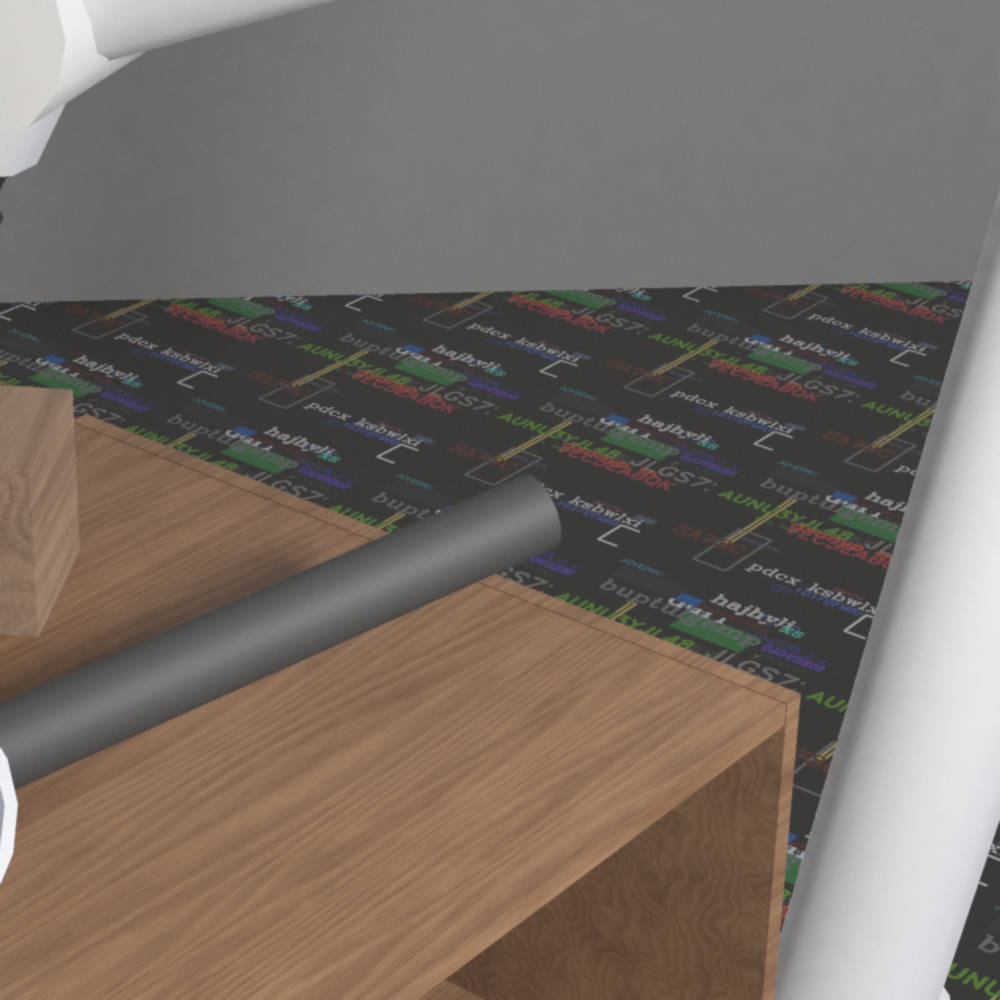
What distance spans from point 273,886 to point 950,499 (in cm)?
43.3

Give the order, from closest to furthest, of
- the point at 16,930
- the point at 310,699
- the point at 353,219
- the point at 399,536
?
the point at 16,930, the point at 399,536, the point at 310,699, the point at 353,219

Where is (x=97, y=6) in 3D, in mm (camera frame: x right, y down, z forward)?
(-156, -191, 1094)

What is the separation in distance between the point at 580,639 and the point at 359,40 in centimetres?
356.7

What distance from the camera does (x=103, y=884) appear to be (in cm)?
73.4

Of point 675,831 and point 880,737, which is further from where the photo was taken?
point 880,737

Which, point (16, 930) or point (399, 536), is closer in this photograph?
point (16, 930)

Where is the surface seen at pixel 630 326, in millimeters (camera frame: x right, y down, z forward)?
(205, -272, 4440)

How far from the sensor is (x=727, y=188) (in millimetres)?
4518

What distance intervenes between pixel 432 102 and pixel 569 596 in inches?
41.88

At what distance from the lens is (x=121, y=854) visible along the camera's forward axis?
0.746 m

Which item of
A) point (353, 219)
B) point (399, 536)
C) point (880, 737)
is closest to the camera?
point (399, 536)

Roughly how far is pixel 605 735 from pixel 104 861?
0.150 m

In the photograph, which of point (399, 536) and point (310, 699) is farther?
point (310, 699)

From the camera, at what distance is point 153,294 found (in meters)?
4.483

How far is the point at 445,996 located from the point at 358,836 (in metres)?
0.211

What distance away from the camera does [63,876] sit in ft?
2.417

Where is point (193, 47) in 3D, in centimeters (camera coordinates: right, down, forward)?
(-46.6, -68.8, 430.8)

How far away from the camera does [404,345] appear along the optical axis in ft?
14.277

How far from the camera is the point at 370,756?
79.3 centimetres

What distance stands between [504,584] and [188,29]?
12.88 inches

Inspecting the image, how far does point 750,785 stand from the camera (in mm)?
843

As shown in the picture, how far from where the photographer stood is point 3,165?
1.164m
